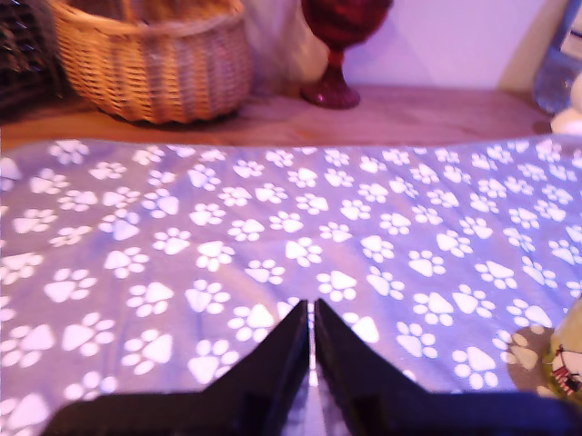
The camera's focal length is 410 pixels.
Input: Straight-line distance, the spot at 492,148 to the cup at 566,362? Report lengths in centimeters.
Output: Somewhere around 36.4 cm.
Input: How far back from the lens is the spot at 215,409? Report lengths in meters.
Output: It's 0.055 m away.
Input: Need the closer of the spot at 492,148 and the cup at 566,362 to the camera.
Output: That would be the cup at 566,362.
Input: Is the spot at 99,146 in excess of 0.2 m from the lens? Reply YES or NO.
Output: YES
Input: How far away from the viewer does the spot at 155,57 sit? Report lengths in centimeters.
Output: The depth is 42.9 cm.
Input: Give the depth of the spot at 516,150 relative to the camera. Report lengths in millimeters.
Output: It's roughly 560 mm from the lens.
